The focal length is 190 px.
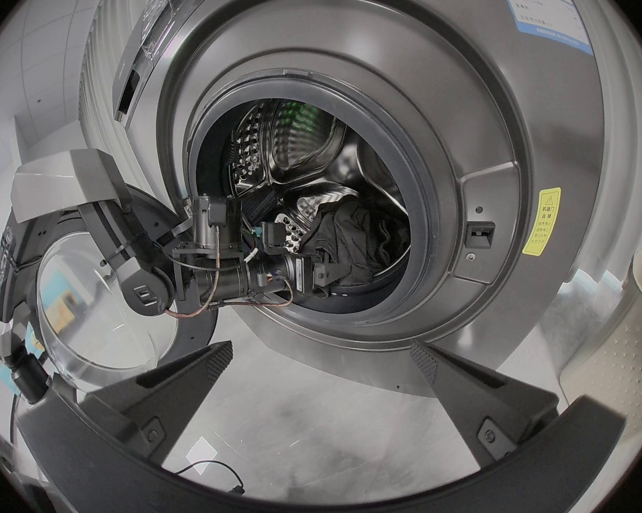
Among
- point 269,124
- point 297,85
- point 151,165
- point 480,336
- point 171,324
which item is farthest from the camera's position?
point 269,124

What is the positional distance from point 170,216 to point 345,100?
311mm

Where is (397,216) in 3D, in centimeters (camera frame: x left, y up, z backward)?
(-15.8, 8.3, -37.6)

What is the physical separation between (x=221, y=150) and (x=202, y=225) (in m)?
0.123

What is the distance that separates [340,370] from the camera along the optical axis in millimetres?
445

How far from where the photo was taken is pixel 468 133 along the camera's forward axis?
0.276 ft

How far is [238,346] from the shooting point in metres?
0.671

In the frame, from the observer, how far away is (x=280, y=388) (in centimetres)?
50.2

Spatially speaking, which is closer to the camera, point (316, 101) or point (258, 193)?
point (316, 101)

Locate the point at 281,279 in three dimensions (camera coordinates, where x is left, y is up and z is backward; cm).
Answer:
(5.1, -3.0, -24.2)

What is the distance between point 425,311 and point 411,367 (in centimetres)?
16.7

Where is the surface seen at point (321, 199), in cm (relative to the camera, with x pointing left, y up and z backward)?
(-0.1, 15.0, -48.5)

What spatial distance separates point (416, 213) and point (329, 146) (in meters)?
0.331

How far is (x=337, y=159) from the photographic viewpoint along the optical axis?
1.276 feet

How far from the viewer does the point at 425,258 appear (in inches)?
6.11

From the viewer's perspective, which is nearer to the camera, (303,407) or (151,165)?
(151,165)

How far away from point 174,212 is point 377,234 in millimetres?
380

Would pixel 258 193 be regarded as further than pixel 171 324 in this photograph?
Yes

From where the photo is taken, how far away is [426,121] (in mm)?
93

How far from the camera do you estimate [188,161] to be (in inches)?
7.65

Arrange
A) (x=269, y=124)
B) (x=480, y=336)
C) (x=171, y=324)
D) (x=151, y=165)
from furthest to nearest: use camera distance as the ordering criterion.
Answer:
(x=269, y=124)
(x=171, y=324)
(x=151, y=165)
(x=480, y=336)

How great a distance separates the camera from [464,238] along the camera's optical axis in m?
0.129

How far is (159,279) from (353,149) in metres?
0.397
